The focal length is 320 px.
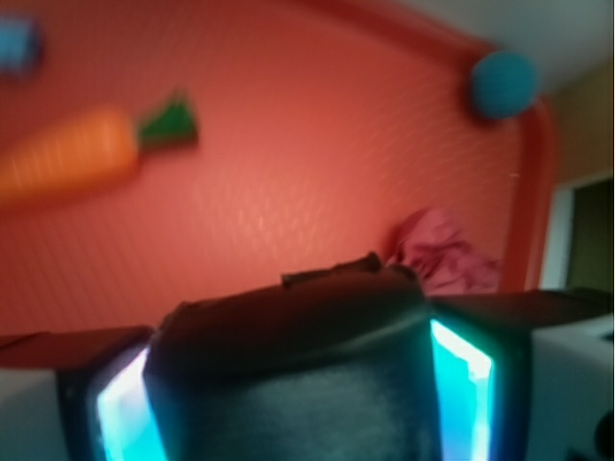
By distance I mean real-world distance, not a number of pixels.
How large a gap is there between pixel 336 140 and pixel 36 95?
175 mm

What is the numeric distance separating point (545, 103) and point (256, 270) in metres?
0.22

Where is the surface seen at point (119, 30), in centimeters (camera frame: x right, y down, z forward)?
(-10.2, -12.1, 17.5)

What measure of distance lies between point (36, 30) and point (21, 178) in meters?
0.10

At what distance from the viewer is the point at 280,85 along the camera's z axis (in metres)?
0.19

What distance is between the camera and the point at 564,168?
0.19 meters

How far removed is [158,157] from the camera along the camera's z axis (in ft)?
0.56

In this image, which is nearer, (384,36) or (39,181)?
(39,181)

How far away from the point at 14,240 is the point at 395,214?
212 millimetres

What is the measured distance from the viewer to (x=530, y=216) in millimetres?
191

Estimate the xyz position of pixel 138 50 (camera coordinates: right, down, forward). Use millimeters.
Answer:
(-89, -107, 176)

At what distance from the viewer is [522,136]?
0.20m

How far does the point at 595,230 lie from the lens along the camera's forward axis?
0.659 ft

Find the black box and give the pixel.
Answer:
[289,347]

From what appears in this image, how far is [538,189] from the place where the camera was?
0.628 ft

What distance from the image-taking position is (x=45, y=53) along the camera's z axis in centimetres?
16.7
